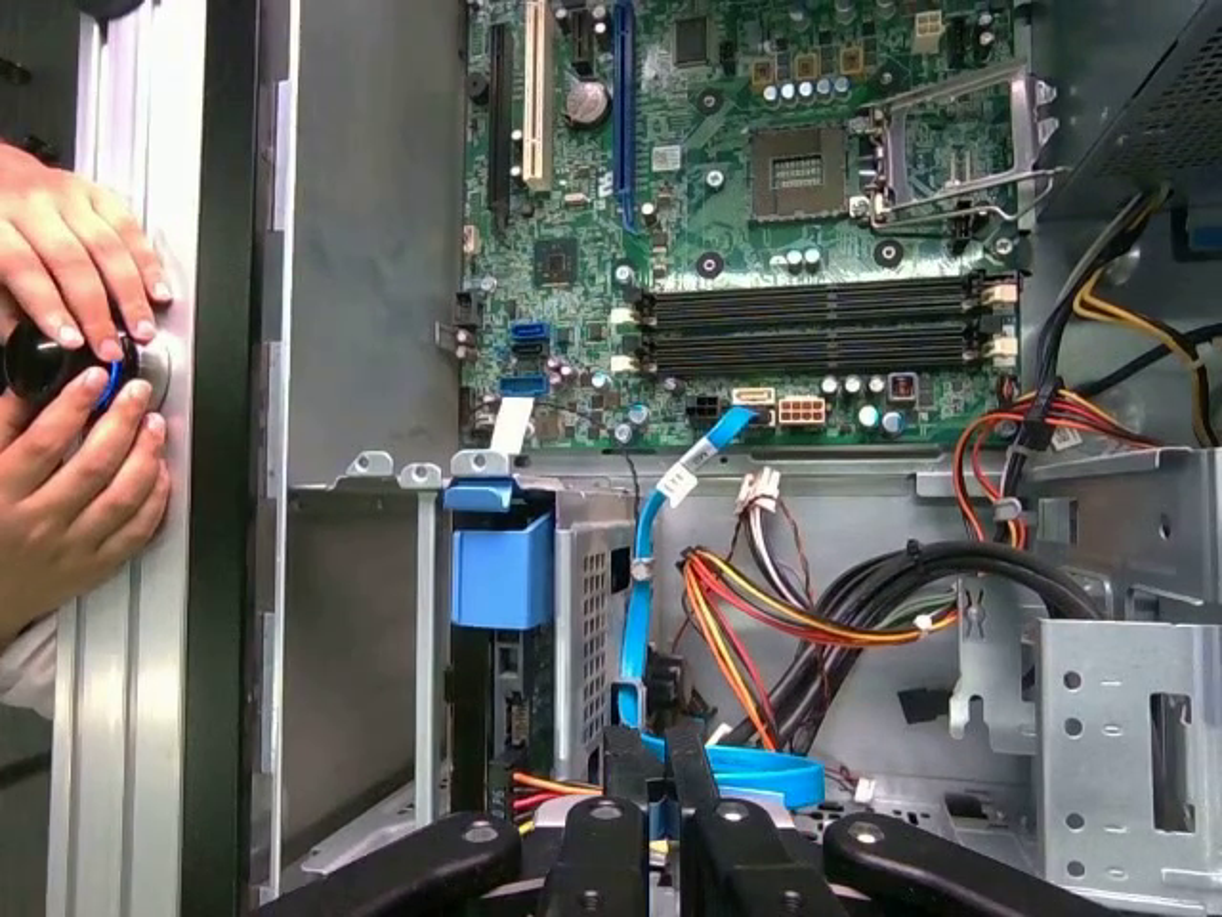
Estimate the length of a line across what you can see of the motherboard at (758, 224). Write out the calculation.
Actual size ≈ 24.0 cm
Edge pixels: (466, 224), (1016, 224)
Size in the image = 1016 - 466 = 550 px
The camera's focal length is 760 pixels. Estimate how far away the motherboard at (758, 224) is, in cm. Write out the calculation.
Depth = focal length × actual size / size in the image = 760 × 24.0 / 550 = 33.2 cm
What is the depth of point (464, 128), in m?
0.368
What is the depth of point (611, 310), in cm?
34.1
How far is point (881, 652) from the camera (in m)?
0.321
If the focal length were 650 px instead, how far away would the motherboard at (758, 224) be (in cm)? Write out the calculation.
Depth = focal length × actual size / size in the image = 650 × 24.0 / 550 = 28.4 cm
